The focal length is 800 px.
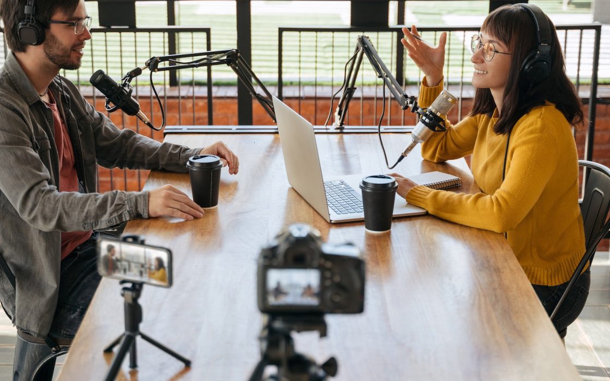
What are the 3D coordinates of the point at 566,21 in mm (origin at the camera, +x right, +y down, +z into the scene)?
(1553, -1004, 4761)

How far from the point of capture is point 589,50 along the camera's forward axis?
182 inches

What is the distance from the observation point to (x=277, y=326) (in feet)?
3.08

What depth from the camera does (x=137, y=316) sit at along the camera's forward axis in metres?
1.17

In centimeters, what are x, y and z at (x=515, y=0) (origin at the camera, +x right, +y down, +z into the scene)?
(87, -78, 329)

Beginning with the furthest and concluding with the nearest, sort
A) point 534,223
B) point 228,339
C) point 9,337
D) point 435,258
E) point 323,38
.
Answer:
point 323,38 → point 9,337 → point 534,223 → point 435,258 → point 228,339

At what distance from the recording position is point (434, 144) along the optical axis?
224 centimetres

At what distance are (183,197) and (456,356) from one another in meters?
0.79

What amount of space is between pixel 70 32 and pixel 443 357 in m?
1.29

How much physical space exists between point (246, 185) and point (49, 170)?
0.48 m

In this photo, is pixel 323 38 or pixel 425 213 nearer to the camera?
pixel 425 213

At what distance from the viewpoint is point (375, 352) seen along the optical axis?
4.05 feet

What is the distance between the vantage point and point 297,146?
1.84m

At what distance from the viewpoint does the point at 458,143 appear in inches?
88.1

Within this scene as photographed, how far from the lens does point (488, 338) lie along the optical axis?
1281 millimetres

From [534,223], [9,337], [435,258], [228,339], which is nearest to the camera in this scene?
[228,339]

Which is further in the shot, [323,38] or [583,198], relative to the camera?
[323,38]

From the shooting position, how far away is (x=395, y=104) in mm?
4463

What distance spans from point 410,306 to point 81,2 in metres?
1.20

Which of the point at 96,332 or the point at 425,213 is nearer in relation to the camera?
the point at 96,332

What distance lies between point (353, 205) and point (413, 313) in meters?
0.54

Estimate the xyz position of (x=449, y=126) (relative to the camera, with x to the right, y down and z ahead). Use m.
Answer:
(0.41, -0.18, 2.29)

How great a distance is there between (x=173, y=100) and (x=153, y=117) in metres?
0.16
